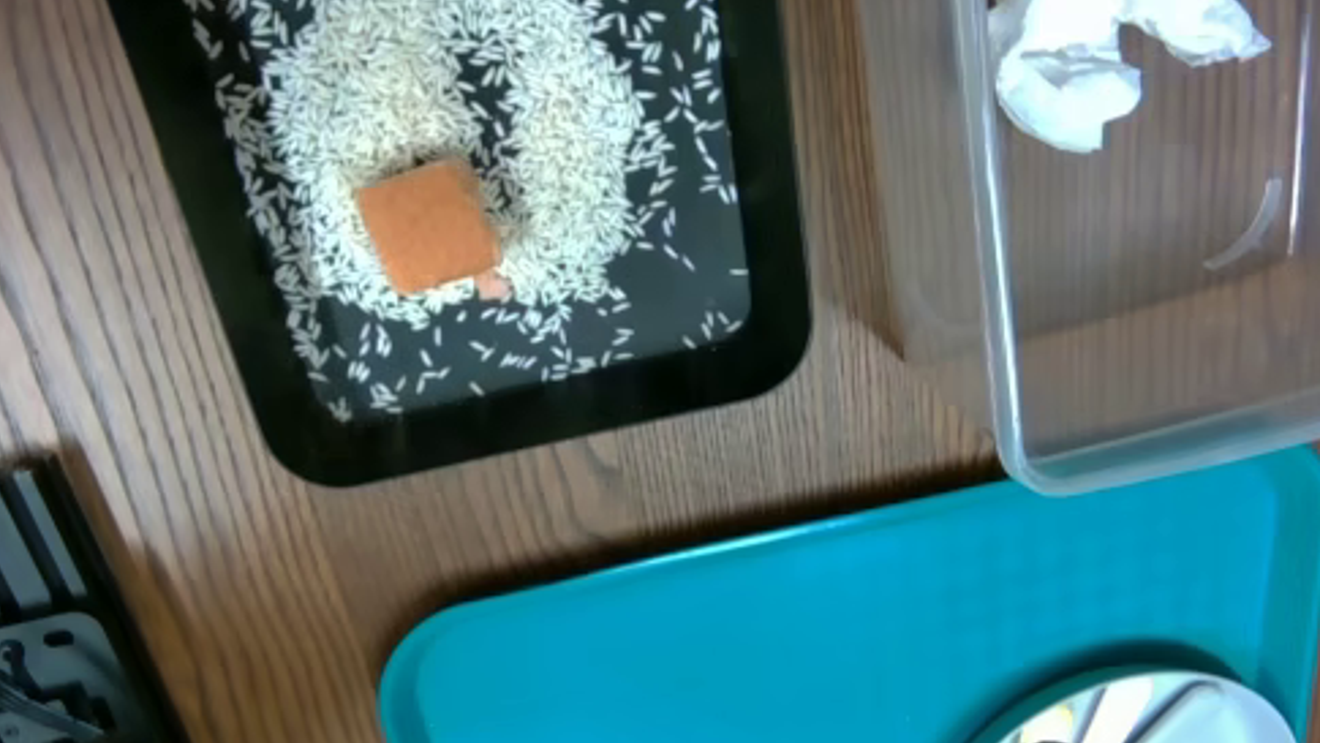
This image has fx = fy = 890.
Query: Checking: how far is the black tray @ (344, 455) from the orange cube @ (420, 210), in centimeters? Leave out the unit.
Result: 9.6
Query: What depth does the camera see the black tray at, in centimeters? Leave out the unit.
Result: 32.5
Query: Before I do anything, I need to know how wide the orange cube is. Measure in centimeters. Leave out the unit.
Result: 3.6
Query: distance from camera to the orange cube, in centimeters? Leave out the unit.
Result: 28.1
